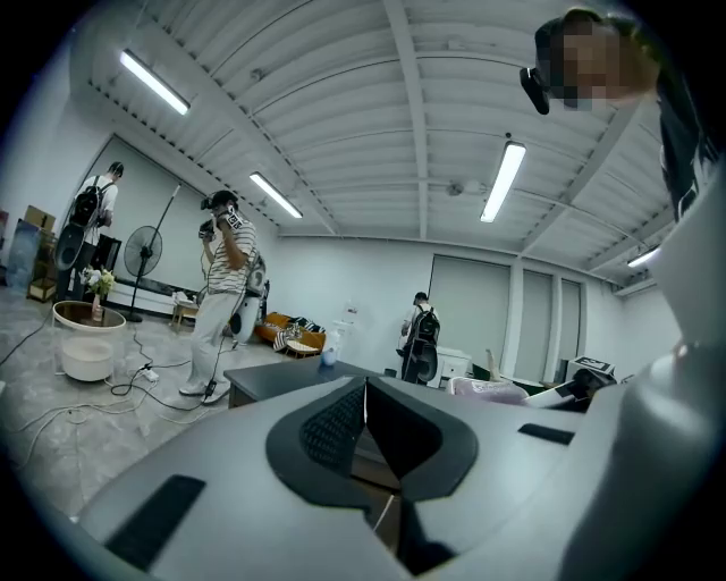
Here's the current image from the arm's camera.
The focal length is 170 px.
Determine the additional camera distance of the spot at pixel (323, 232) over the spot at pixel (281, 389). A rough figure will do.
3.6 m
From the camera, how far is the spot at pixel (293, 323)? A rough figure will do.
3.2 m
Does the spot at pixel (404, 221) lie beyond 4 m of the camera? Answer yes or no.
No
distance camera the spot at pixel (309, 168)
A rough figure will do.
2.2 m
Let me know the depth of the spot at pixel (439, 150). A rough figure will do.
1.5 m
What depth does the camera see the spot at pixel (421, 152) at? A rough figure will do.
1.4 m
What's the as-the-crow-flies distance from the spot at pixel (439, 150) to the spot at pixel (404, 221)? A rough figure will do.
1.6 m
